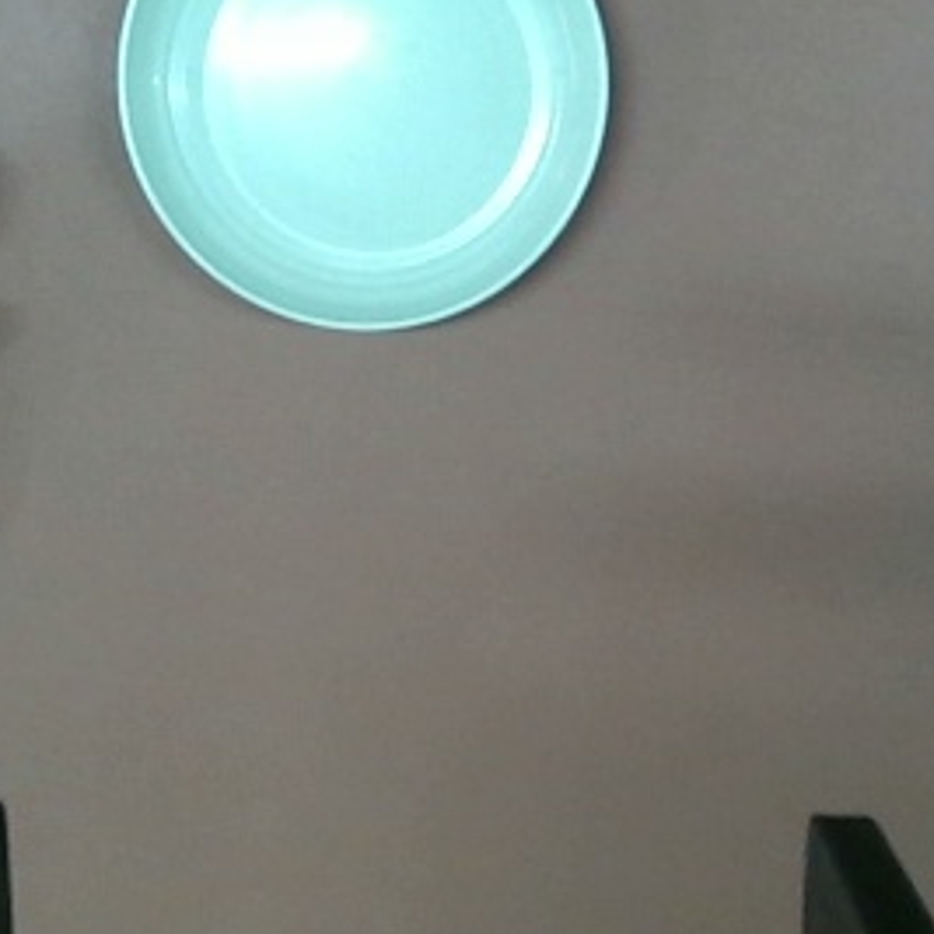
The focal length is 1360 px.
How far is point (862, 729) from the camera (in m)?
0.624
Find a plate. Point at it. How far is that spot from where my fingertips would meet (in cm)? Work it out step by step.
Where the fingertips would meet: pixel (408, 891), depth ≈ 16.4 cm
Plate: pixel (365, 78), depth ≈ 56.7 cm
Ahead = object depth − fingertip depth = 56.7 − 16.4 = 40.3 cm
Right of the fingertips ≈ -4.3 cm
Down from the fingertips ≈ -18.7 cm
Straight-line distance = √(ahead² + right² + down²) = √(40.3² + (-4.3)² + (-18.7)²) = 44.6 cm
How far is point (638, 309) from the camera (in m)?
0.588
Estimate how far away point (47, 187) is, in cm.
57.9
